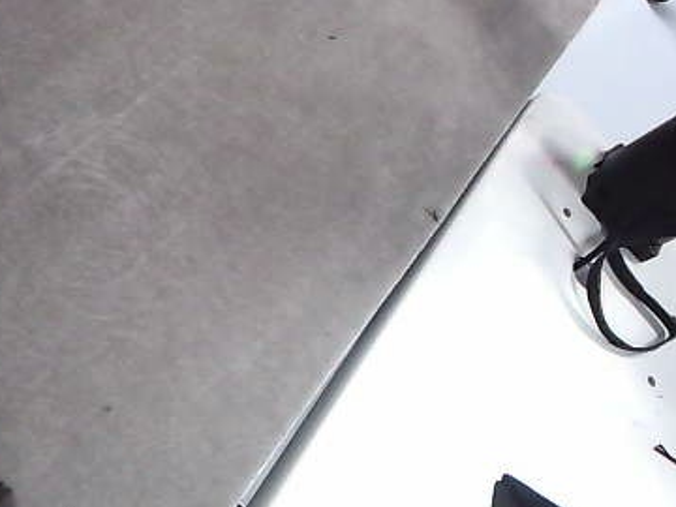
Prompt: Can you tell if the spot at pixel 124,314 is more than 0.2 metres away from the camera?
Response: yep

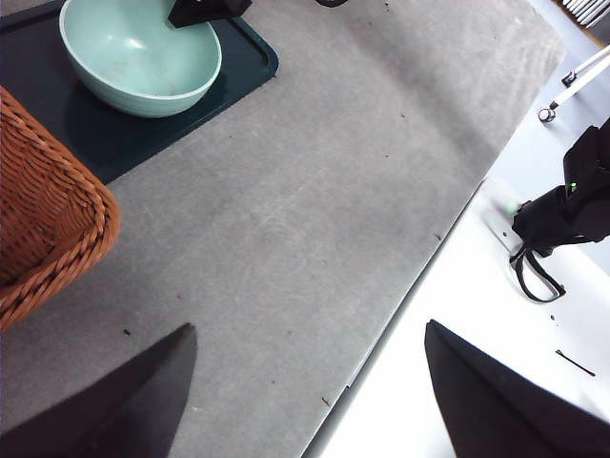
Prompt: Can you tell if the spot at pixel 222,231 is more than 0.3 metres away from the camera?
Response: yep

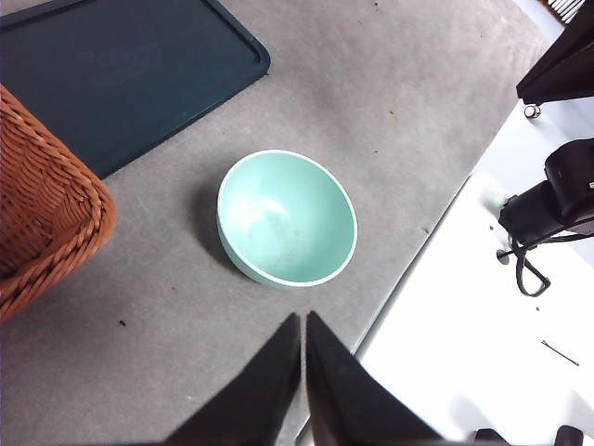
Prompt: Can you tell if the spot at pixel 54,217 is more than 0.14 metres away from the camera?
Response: yep

